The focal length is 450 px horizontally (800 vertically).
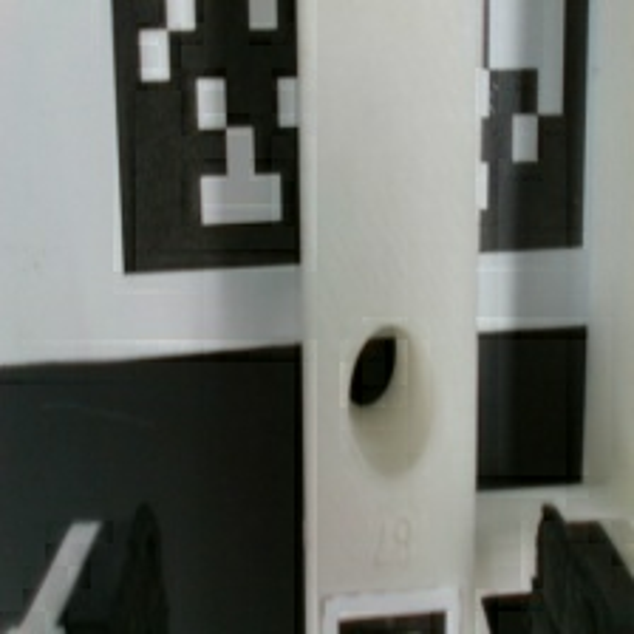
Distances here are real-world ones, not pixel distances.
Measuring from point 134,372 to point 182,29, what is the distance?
4.6 centimetres

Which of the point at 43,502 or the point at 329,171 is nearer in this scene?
the point at 329,171

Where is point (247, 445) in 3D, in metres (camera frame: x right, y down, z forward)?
(-0.018, 0.018, 0.110)

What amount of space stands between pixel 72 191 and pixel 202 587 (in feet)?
0.20

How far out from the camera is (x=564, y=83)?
0.11 meters

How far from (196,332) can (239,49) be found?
0.04 meters

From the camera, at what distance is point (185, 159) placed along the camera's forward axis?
4.07 inches

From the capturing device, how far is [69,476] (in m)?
0.11

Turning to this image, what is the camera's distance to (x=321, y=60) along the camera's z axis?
75mm

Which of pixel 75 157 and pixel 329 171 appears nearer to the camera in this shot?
pixel 329 171

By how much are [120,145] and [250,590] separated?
2.66 inches

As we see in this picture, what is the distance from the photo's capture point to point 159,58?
101 millimetres

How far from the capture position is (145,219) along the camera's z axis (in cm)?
10.4

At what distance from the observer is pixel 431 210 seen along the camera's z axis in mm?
77

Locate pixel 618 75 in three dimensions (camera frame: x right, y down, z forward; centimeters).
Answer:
(7.1, -3.2, 10.7)

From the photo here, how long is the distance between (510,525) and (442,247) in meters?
0.05

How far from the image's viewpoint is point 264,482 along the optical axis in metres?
0.11

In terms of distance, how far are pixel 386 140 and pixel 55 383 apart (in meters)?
0.08

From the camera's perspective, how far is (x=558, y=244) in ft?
0.36

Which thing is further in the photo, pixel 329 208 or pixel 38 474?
pixel 38 474

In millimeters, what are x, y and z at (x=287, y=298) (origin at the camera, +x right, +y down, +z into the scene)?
(-8, -2, 107)
